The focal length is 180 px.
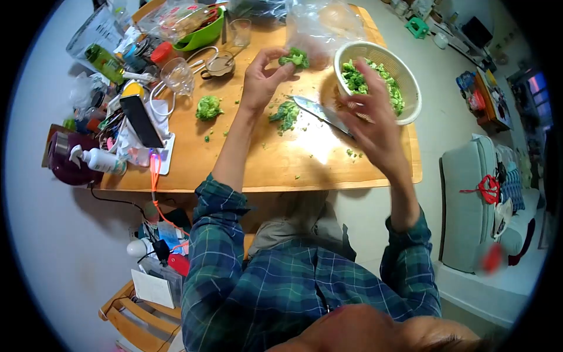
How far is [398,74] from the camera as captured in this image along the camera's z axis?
382 millimetres

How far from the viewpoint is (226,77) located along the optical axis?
416 millimetres

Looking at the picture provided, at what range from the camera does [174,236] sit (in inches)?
24.42

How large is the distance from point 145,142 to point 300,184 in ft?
1.295

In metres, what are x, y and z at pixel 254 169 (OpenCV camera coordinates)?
(-0.062, -0.005, 0.396)

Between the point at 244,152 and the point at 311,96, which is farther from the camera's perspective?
the point at 311,96

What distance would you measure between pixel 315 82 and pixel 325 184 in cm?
26.3

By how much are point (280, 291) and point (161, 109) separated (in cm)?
49.1

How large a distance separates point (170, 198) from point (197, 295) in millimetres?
975

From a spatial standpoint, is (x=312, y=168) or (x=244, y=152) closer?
(x=244, y=152)

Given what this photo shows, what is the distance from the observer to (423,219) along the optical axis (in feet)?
0.893

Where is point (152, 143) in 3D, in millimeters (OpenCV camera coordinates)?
(-316, -67, 352)

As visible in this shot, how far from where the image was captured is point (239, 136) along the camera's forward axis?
1.010 feet

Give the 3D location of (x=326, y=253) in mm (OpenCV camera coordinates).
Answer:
(109, 206, 415)

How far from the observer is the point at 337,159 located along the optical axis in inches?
15.75

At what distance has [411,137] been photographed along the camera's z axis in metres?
0.412

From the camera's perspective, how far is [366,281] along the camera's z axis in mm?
288

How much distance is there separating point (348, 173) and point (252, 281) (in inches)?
12.02

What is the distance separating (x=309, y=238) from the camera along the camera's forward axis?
52.1 cm

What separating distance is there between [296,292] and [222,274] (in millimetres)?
128
